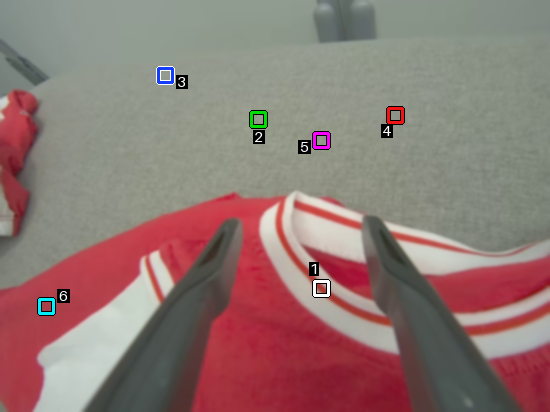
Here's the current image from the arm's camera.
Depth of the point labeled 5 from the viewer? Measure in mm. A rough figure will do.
208 millimetres
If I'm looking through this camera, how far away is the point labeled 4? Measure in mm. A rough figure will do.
200 millimetres
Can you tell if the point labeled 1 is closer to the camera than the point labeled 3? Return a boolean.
True
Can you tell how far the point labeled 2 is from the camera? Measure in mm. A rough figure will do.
239 millimetres
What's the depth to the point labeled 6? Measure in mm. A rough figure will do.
195 millimetres
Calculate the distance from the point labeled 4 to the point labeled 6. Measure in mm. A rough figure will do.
261 millimetres
